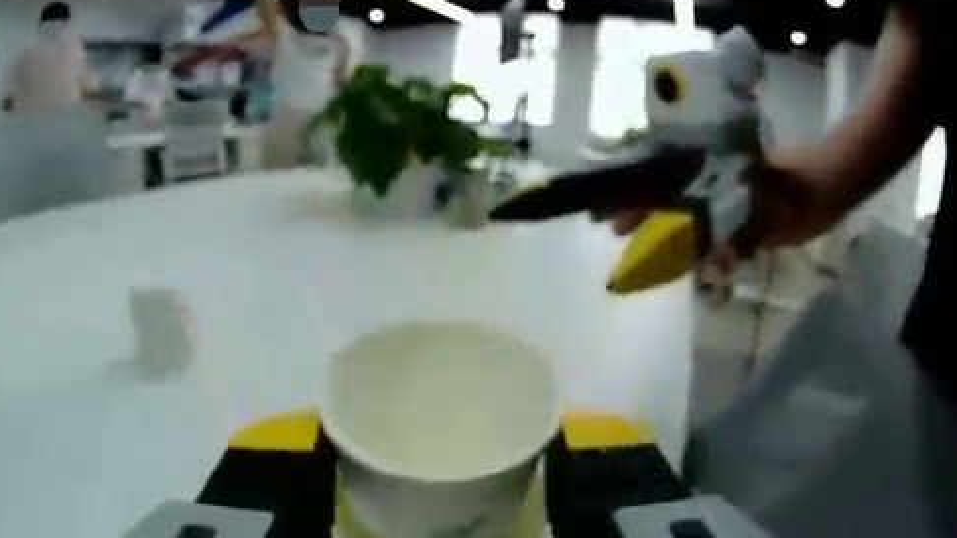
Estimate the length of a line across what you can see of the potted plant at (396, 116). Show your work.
True span ≈ 29.3 cm
Edges: (354, 71), (453, 178)
Span in the image = √((453 − 354)² + (178 − 71)²) = 146 px
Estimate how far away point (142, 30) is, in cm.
376.9
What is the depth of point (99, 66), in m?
3.417
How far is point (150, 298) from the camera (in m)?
0.267
